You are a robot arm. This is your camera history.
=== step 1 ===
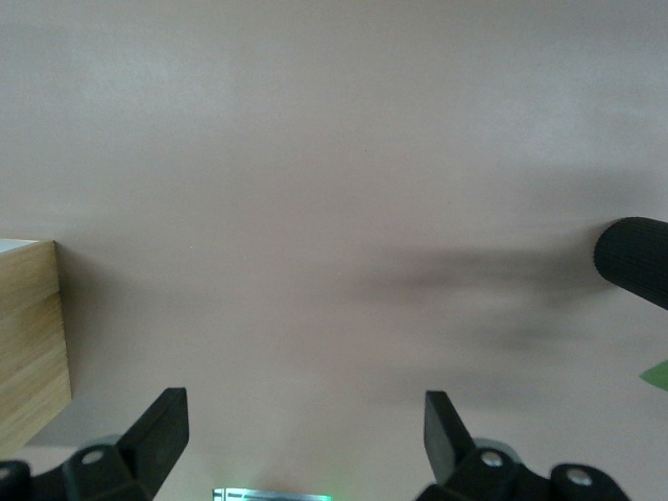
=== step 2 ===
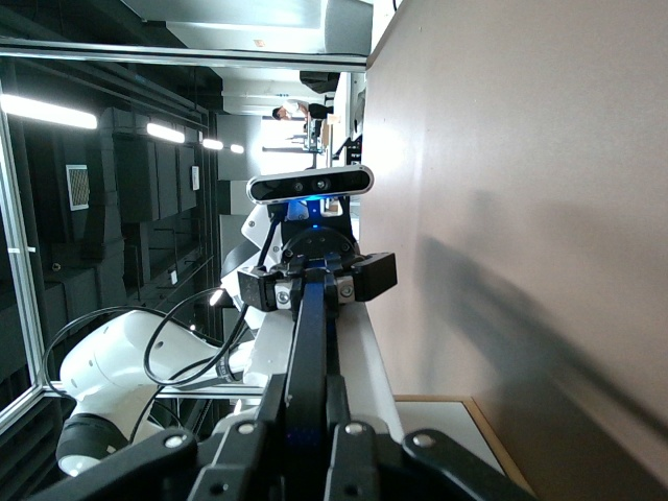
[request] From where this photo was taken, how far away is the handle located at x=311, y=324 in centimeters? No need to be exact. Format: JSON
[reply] {"estimate_cm": 19}
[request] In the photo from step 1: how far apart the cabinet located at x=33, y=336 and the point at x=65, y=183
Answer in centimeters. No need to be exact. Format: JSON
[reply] {"estimate_cm": 21}
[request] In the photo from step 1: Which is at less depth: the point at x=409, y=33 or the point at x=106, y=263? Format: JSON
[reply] {"estimate": "point at x=409, y=33"}
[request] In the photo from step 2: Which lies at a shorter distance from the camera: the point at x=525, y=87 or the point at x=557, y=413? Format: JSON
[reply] {"estimate": "point at x=557, y=413"}
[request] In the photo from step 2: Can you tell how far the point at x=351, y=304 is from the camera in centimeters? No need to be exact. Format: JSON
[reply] {"estimate_cm": 28}
